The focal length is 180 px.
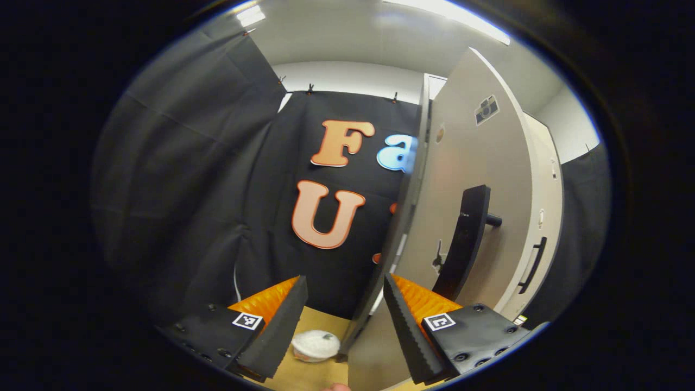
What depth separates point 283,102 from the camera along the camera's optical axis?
1.025 meters

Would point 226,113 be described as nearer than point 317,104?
Yes

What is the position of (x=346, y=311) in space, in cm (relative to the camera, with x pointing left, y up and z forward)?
(0.3, -65.6, 71.0)

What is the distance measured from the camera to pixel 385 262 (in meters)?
0.319

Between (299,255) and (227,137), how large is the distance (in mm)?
741

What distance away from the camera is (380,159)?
83.0 centimetres

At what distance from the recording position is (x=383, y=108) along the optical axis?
927mm

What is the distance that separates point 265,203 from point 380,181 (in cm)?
60.3

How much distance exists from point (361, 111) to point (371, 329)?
1.153 metres

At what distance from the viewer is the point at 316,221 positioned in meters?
0.805

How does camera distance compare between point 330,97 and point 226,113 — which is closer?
point 226,113

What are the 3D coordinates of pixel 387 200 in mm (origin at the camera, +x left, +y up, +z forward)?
(-188, -8, 777)

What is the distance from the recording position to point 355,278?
0.732 metres

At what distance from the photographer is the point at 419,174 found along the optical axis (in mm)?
336

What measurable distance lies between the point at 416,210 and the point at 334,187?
0.551 meters

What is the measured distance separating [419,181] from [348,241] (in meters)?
0.526

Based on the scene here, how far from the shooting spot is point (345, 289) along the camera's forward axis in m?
0.733

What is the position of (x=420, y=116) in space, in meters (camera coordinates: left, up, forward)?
(-0.191, 0.242, 0.375)

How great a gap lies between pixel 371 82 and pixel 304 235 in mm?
1268

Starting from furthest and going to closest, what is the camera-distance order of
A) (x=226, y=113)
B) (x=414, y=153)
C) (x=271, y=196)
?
(x=271, y=196) > (x=226, y=113) > (x=414, y=153)

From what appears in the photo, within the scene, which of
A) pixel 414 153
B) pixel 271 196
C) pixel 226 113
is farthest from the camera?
pixel 271 196

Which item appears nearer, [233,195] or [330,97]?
[233,195]

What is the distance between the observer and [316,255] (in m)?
0.782
